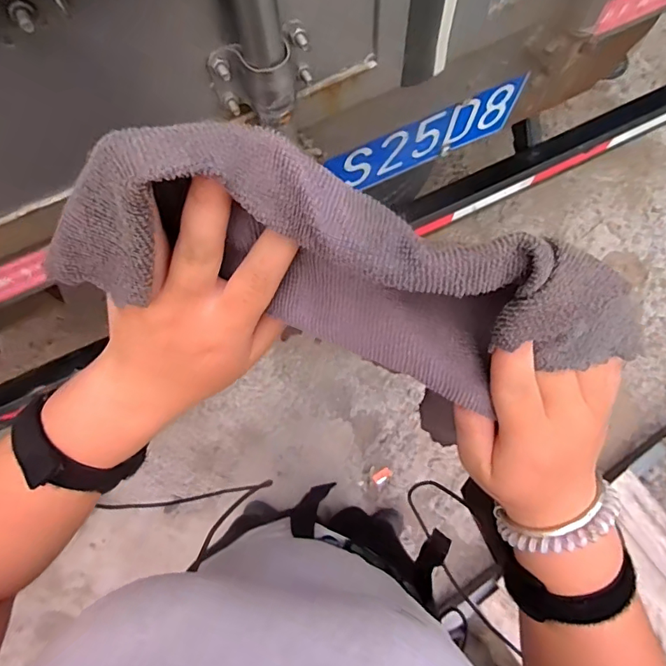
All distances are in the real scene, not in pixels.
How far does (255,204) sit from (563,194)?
1.822 meters

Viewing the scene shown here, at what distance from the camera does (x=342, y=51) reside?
0.427m

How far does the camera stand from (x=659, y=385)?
58.85 inches

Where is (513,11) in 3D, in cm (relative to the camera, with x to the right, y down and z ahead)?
(18.1, -32.2, 47.7)

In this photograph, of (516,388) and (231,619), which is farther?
(231,619)

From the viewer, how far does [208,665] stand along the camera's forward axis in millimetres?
216

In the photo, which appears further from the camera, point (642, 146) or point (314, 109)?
point (642, 146)

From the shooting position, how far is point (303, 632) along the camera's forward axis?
0.238m

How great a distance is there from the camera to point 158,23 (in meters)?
0.336

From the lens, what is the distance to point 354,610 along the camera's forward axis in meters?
0.260

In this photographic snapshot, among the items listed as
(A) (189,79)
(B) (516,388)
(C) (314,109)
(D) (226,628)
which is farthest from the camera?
(C) (314,109)

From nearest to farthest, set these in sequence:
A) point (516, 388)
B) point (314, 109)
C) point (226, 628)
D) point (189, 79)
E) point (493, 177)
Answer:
point (516, 388)
point (226, 628)
point (189, 79)
point (314, 109)
point (493, 177)

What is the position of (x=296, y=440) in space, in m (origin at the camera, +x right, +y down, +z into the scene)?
(-0.113, 0.332, 1.464)

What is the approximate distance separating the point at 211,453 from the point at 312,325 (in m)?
1.348

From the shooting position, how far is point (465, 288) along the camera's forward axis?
169mm

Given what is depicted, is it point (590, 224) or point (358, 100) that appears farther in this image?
point (590, 224)

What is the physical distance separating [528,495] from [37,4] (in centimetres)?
39.6

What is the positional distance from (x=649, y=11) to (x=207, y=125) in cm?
72.0

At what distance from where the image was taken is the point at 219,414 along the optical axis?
4.839 feet

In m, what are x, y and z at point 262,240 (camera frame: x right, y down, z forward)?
(-0.029, -0.037, 0.194)

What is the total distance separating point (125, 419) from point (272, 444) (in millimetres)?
1257

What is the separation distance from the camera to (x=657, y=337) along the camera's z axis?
1.596 metres

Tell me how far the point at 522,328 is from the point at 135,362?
0.181 m
